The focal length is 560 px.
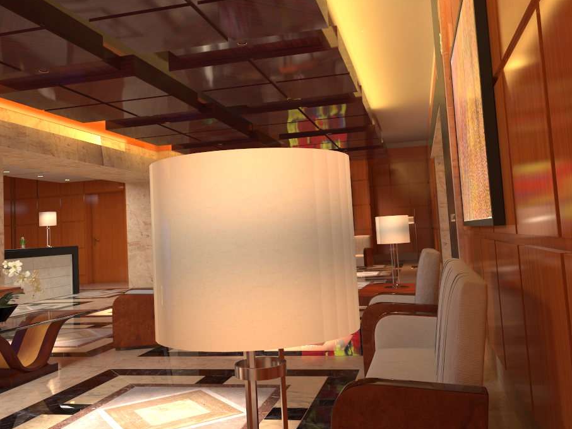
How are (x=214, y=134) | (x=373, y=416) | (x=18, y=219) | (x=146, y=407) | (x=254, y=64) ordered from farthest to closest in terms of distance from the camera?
(x=18, y=219), (x=214, y=134), (x=254, y=64), (x=146, y=407), (x=373, y=416)

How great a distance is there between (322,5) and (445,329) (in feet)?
13.3

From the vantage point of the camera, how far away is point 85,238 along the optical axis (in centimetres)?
1652

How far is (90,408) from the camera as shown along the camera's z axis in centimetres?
401

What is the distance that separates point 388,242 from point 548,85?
13.1 feet

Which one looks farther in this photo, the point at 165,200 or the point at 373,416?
the point at 373,416

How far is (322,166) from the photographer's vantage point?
0.83 m

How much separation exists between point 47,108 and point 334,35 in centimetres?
476

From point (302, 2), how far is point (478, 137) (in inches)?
103

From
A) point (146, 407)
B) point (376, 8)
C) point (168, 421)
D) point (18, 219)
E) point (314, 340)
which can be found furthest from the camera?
point (18, 219)

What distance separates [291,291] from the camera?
2.57 ft

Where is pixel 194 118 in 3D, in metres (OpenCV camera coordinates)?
(-1.66, -1.74, 10.01)

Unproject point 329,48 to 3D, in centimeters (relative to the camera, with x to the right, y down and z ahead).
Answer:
(51, -197, 653)

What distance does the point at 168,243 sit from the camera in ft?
2.72

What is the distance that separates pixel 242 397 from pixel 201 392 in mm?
379

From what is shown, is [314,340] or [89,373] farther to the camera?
[89,373]

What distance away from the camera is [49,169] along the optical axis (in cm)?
1137

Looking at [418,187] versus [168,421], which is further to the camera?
[418,187]

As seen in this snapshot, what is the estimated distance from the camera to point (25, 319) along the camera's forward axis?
206 inches

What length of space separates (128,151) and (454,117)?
388 inches

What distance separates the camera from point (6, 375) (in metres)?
4.87

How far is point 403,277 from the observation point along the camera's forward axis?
1287 centimetres

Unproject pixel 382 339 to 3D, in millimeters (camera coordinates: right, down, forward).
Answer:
(632, 816, 3701)
